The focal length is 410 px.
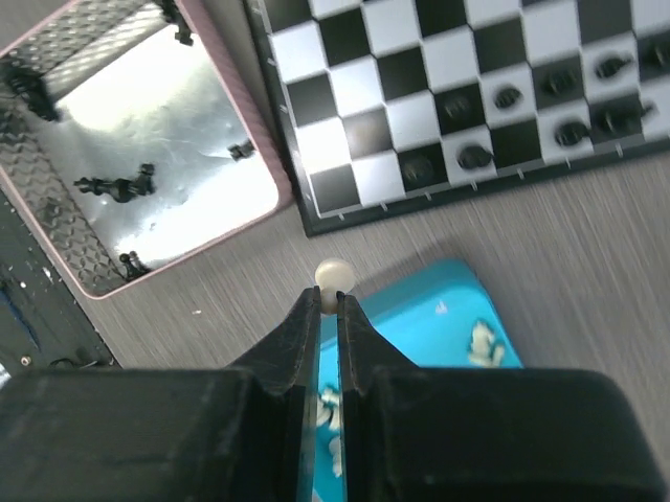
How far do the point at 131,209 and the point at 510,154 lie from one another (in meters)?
0.290

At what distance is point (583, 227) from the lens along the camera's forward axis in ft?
0.976

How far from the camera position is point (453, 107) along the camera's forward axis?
0.269 m

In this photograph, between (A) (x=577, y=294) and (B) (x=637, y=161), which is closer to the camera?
(B) (x=637, y=161)

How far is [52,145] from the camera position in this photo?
0.321m

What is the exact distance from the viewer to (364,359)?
8.5cm

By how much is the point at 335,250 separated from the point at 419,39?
159mm

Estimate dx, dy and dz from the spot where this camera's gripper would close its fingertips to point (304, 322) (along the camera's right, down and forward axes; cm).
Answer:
(-0.6, 0.1, -4.1)

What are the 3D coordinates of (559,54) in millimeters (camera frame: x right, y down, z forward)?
(141, -124, 257)

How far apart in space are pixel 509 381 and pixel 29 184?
36.3 centimetres

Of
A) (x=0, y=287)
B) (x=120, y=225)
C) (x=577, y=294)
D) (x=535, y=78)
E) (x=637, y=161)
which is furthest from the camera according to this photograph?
(x=0, y=287)

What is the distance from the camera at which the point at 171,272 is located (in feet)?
1.125

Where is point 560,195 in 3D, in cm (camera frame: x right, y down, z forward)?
(16.2, -4.0, 29.4)

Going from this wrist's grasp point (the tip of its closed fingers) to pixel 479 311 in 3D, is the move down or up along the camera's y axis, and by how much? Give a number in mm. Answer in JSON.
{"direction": "down", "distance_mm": 29}

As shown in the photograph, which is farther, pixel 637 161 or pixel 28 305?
pixel 28 305

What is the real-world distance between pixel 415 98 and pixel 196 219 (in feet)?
0.619

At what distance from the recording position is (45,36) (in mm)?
267

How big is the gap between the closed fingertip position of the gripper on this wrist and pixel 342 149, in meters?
0.164

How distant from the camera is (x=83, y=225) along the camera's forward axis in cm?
32.9

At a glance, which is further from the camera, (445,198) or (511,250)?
(511,250)

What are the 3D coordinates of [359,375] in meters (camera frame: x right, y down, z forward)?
(0.004, 0.023, 0.075)

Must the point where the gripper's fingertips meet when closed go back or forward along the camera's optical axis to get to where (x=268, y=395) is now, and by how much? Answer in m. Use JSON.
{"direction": "back", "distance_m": 0.108}

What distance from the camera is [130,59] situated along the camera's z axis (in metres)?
0.299

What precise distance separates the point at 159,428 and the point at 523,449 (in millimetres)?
28

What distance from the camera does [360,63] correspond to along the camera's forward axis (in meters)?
0.272

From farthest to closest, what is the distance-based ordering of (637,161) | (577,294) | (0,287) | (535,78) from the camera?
(0,287), (577,294), (637,161), (535,78)

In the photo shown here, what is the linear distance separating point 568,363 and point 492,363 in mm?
64
